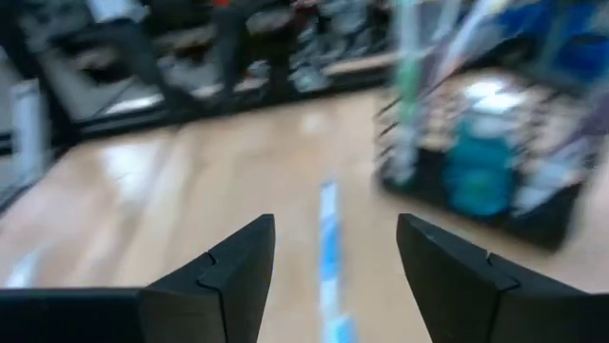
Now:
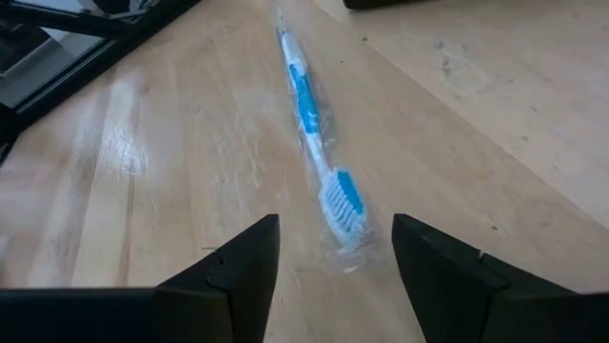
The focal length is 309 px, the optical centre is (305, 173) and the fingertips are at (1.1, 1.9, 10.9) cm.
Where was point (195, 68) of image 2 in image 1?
[251, 170]
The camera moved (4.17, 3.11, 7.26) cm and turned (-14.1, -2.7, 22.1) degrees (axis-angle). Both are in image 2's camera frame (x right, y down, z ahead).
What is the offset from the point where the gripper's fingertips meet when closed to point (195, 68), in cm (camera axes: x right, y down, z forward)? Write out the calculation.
In image 1: (251, 170)
Lens distortion: small
With the camera's turn undone = (251, 170) rotated by (14.1, 2.7, -22.1) degrees = (253, 113)
Parallax in x = 253 - 195 = 58 px
Pixels from centre = 253 - 305 = -52 px
Depth = (focal length * move right - pixels from centre * move ahead) / parallax = (309 * 4.17 - (-52) * 7.26) / 58 = (1288.53 - (-377.52)) / 58 = 1666.05 / 58 = 28.7 cm
Right of the camera ~ -10.4 cm
Down from the camera ~ -9.9 cm
Offset = (right, down, depth) - fingertips = (-10.4, -9.9, 28.7) - (1.1, 1.9, 10.9) = (-11.5, -11.8, 17.8) cm
Would the fingertips close on that exact spot? no
